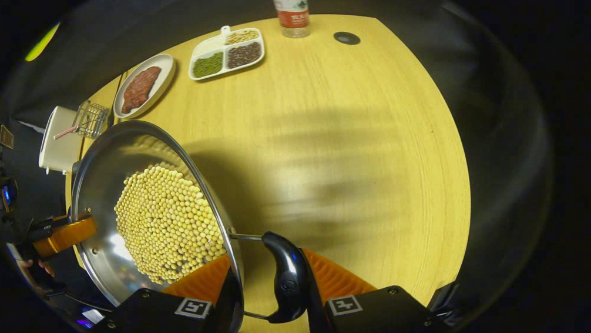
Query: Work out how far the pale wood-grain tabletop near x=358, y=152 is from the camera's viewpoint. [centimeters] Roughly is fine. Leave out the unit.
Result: 25
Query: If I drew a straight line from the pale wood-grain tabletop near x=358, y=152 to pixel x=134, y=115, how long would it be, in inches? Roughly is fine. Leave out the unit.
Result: 17
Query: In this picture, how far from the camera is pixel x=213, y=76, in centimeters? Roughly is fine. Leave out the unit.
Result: 30
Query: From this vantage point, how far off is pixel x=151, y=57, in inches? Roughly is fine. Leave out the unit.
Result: 12
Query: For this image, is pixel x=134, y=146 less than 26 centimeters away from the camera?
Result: Yes
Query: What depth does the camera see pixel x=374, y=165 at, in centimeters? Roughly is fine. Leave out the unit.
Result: 24
